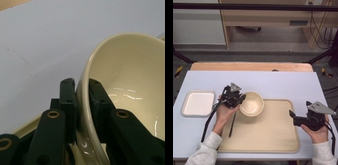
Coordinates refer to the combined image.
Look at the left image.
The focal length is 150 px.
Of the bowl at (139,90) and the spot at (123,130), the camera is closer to the spot at (123,130).
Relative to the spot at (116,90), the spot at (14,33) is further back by 6.8 cm.
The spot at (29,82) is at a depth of 18.0 cm.
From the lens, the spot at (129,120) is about 6.4 cm away.
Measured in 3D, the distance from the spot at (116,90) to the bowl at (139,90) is 2.1 cm.
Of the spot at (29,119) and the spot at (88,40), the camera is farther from the spot at (88,40).
